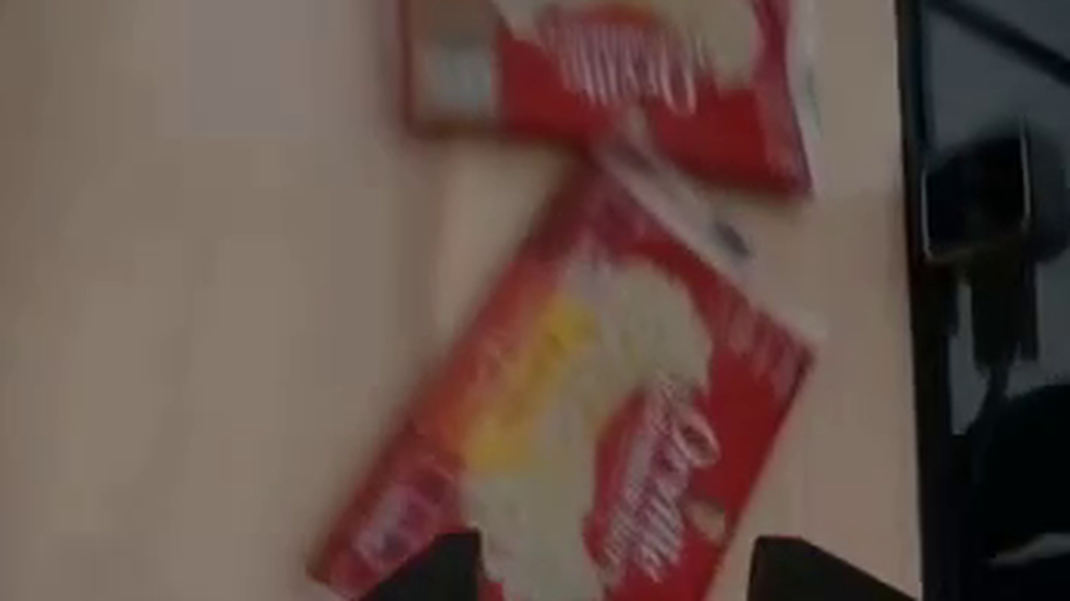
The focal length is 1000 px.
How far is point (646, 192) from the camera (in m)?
0.33
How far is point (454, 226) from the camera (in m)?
0.30
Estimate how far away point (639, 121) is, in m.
0.33
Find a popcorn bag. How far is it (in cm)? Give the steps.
Pixel: (584, 433)
Edge pixels: (451, 351), (732, 530)
Span in the image = sqrt((732 - 451)**2 + (530 - 351)**2) = 333 px
Physical span ~ 10.2 cm
Distance = focal length * physical span / span in the image = 1000 * 10.2 / 333 = 30.6 cm
